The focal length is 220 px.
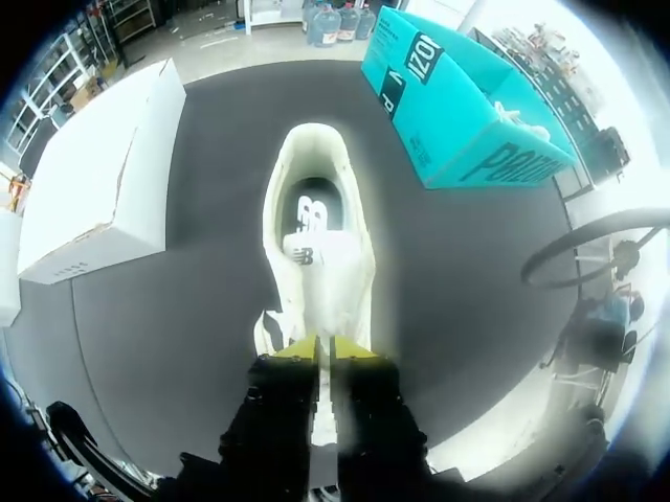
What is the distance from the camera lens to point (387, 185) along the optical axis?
0.27 metres

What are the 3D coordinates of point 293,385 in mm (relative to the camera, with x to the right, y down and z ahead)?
(-13, 50, 71)

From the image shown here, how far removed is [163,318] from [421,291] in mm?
312

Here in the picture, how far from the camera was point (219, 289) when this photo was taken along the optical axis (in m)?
0.22

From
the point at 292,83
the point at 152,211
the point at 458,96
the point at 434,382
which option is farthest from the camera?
the point at 292,83

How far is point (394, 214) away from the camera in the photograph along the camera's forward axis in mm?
263

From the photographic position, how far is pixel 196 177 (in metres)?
0.24

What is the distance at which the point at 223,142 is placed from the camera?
0.25 m

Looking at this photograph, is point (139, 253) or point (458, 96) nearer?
point (458, 96)

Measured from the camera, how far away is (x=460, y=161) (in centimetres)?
20.8

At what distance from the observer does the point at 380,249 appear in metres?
0.25

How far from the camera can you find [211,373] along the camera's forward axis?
196mm

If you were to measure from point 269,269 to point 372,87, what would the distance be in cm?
35.3

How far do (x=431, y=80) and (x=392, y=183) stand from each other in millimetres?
150

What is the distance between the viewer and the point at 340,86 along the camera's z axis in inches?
11.82

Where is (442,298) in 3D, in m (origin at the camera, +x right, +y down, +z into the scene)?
(0.146, 0.059, 0.252)

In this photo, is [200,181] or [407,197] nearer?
[200,181]

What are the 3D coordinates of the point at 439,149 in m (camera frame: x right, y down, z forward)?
(0.132, -0.123, 0.219)

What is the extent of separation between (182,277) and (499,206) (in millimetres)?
496

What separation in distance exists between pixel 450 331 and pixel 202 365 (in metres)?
0.31

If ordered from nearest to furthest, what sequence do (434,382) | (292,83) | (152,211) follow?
(152,211), (434,382), (292,83)

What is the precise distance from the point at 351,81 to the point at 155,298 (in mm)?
452

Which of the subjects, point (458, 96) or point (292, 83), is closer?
point (458, 96)
